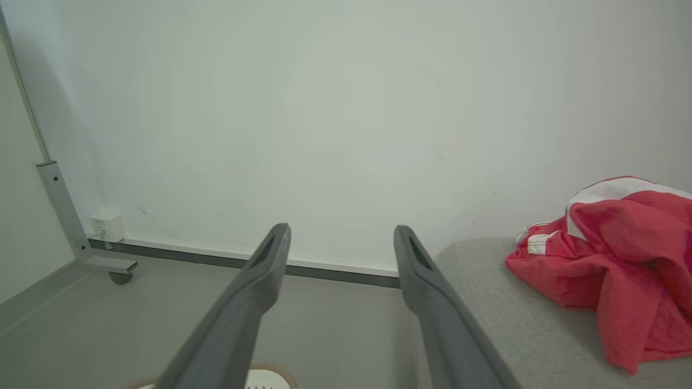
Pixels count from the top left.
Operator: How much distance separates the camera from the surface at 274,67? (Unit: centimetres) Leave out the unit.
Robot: 62.1
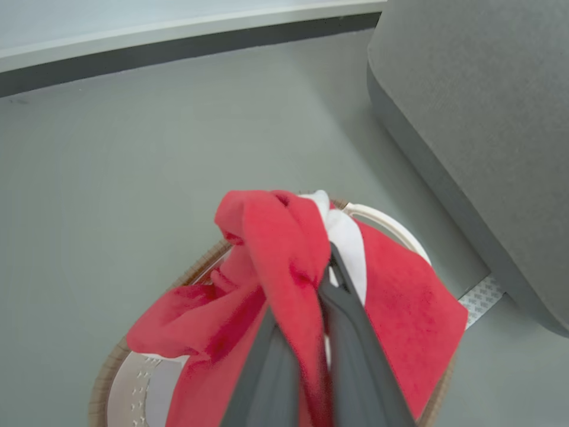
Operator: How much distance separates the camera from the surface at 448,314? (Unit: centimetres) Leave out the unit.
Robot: 11.6
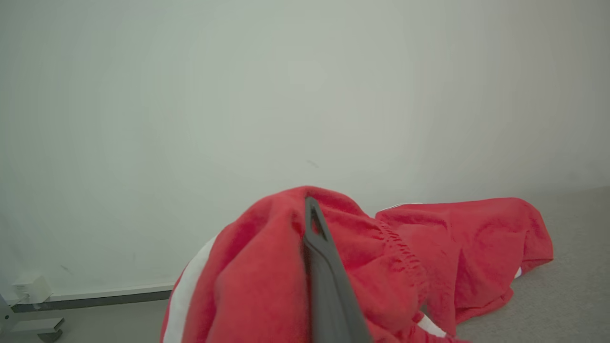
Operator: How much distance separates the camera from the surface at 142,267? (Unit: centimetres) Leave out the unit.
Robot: 77.4
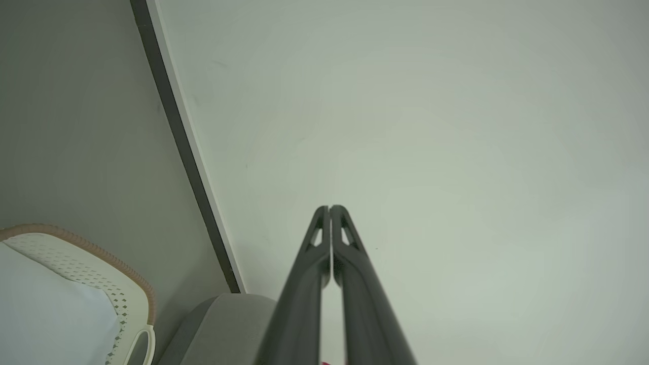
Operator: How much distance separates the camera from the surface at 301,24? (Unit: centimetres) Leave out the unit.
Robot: 56.9
